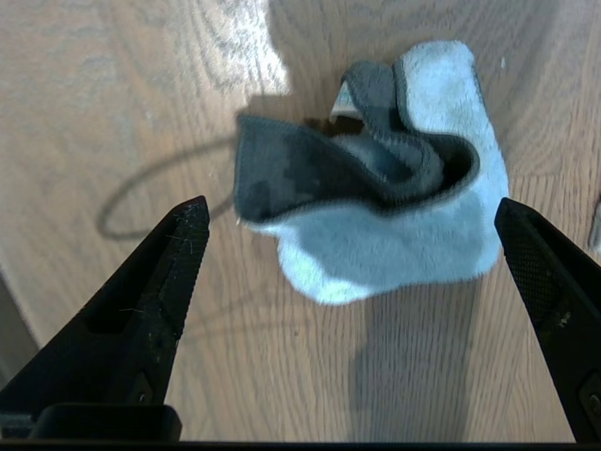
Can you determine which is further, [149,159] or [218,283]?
[218,283]

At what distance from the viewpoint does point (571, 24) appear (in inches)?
7.83

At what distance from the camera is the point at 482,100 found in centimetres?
21.6

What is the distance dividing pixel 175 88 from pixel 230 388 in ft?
0.773

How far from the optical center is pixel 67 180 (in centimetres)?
25.3

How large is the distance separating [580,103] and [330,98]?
0.138 m

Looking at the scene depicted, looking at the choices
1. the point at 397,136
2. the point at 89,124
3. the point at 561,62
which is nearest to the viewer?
the point at 397,136

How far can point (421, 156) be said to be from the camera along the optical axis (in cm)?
17.4

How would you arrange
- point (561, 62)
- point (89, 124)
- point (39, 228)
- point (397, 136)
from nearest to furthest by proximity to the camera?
point (397, 136) < point (561, 62) < point (89, 124) < point (39, 228)

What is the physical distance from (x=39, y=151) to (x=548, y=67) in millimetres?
288

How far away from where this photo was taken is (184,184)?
252mm

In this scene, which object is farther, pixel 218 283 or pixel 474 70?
pixel 218 283

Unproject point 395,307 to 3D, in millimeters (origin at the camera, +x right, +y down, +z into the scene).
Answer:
(69, 59, 292)

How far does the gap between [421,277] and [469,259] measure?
1.08 inches

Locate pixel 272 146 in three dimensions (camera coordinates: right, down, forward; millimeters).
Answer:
(-14, -42, 219)

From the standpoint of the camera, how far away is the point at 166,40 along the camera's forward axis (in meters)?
0.214

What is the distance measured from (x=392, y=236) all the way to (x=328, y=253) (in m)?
0.044

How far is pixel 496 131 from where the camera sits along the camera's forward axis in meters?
0.228

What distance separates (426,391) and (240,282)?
18.2 cm

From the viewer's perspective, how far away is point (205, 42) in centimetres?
21.4

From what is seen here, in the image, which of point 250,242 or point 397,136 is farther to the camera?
point 250,242

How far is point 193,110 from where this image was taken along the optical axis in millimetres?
231

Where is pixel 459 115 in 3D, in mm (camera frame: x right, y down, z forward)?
(74, -51, 187)
